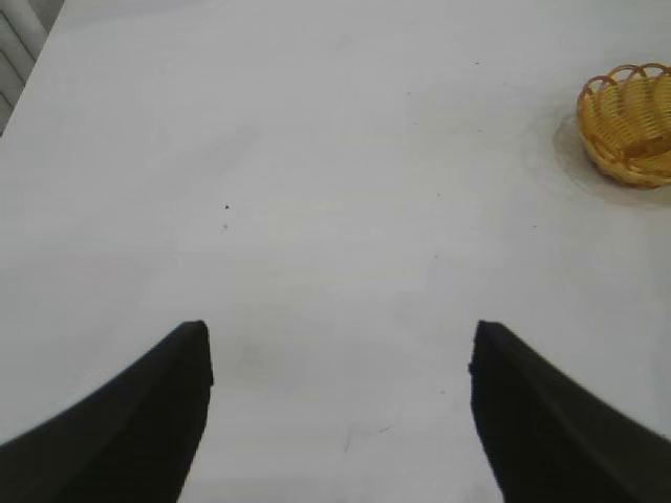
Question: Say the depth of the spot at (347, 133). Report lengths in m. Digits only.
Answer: 0.482

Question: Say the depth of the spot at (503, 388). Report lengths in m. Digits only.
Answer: 0.099

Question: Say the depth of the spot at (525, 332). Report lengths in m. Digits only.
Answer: 0.371

